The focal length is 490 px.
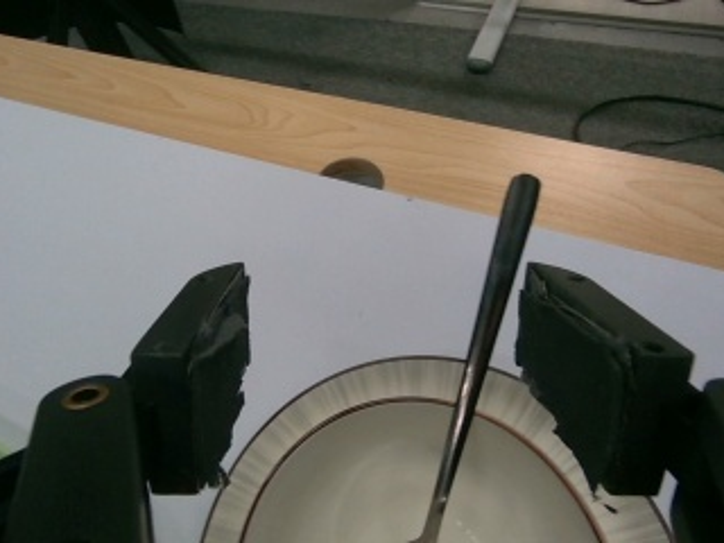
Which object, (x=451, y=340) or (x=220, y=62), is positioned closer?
(x=451, y=340)

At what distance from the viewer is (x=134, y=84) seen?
1.458 feet

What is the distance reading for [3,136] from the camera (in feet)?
1.276

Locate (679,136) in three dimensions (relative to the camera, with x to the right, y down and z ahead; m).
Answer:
(0.762, -0.324, 1.202)

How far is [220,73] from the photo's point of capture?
1.475 meters

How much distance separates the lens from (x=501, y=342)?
262mm

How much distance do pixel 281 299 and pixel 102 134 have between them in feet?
0.724

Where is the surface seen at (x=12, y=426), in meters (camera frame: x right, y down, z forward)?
(-0.191, 0.085, 0.260)

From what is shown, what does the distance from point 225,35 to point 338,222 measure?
4.970 feet

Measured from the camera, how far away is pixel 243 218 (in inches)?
12.68

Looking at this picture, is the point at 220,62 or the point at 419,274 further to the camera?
the point at 220,62

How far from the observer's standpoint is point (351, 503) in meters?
0.196

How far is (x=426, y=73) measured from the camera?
1.381 meters

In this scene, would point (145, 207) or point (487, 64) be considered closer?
point (145, 207)

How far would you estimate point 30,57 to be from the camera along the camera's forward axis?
0.486 metres

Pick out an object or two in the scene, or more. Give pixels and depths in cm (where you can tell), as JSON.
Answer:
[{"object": "spoon", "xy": [485, 317], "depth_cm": 15.8}, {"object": "bowl", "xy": [317, 421]}]

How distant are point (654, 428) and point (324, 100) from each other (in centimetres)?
38.1

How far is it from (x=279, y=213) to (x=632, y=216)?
0.228 metres
